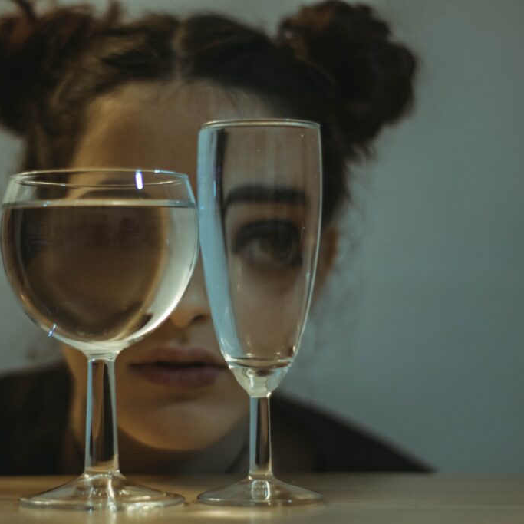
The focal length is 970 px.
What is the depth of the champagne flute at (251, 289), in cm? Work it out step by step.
Edge pixels: (263, 121), (261, 507)
Actual size: about 24.6 cm
Size in the image = sqrt((263 - 261)^2 + (507 - 121)^2) = 386 px
Distance from the camera = focal length * actual size / size in the image = 970 * 24.6 / 386 = 61.8 cm
